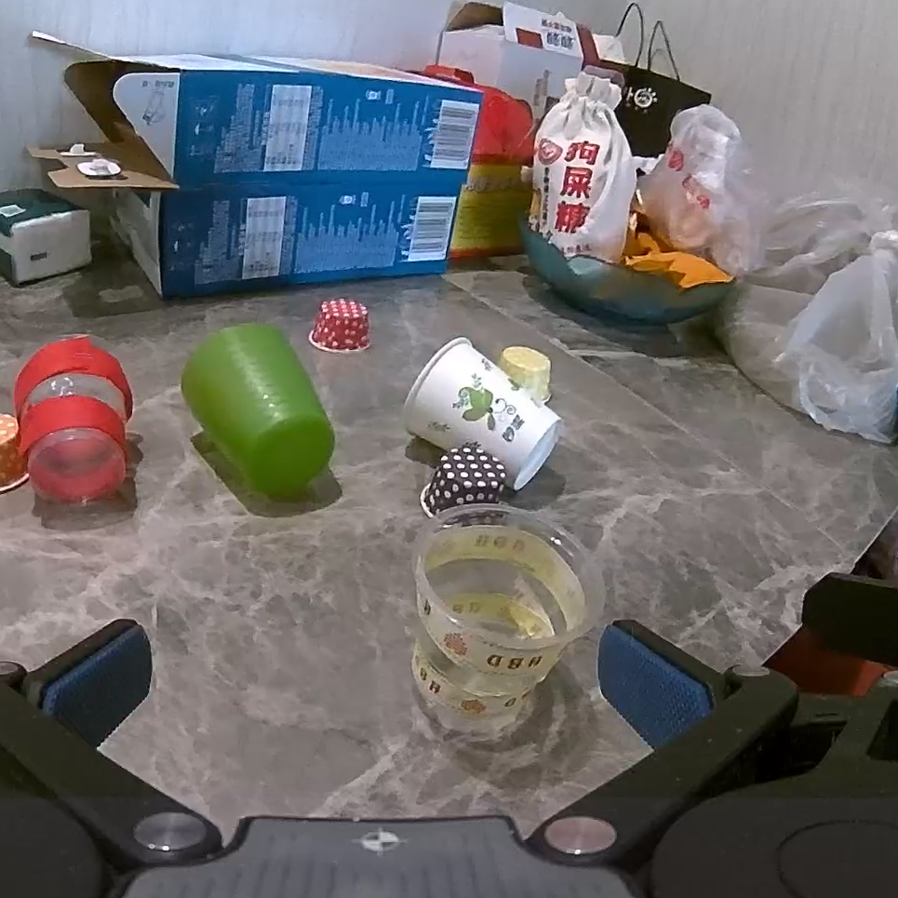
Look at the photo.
The gripper is over the green plastic cup located at 246,384 and must go to the white printed paper cup located at 458,401. Which way across the image should it move, left or right?

Right

Is the green plastic cup located at 246,384's pixel x-coordinate greater than half the image width?

No

